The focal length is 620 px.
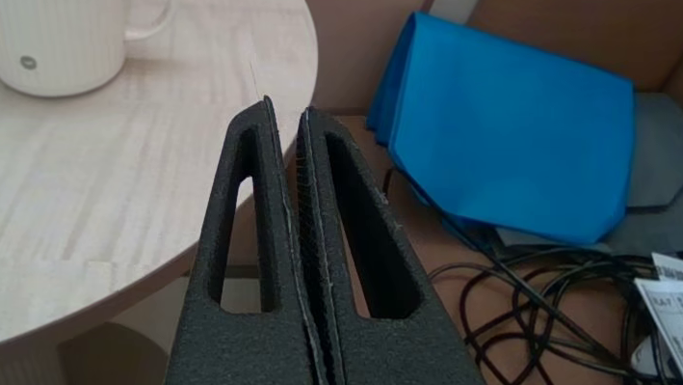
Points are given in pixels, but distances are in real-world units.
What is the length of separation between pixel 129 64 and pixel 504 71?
52.8cm

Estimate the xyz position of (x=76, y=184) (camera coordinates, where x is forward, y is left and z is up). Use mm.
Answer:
(337, 153, 4)

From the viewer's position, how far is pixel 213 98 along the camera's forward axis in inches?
16.13

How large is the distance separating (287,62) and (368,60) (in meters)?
0.529

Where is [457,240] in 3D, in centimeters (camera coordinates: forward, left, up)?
(78.9, -13.6, -5.7)

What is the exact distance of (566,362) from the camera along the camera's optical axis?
70.7 cm

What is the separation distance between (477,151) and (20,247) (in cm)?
58.8

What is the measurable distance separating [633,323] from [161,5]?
62.8cm

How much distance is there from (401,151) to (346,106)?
293 mm

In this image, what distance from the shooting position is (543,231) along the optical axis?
77.8 cm

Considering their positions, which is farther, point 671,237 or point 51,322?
point 671,237

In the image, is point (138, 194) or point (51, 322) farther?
point (138, 194)

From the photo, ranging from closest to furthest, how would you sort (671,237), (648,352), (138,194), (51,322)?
(51,322) < (138,194) < (648,352) < (671,237)

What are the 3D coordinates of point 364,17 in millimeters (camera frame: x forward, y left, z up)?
(905, -31, 258)

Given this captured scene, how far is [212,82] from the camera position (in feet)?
1.393

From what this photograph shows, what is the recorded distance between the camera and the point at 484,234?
782 millimetres

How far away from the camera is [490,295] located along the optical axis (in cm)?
74.5

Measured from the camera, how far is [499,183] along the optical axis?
779 mm

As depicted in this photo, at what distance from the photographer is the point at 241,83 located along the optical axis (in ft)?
1.402

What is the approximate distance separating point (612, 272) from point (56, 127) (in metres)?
0.648

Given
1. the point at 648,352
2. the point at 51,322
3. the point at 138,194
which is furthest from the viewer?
the point at 648,352

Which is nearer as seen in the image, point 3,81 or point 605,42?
point 3,81

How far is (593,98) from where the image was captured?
0.834 m
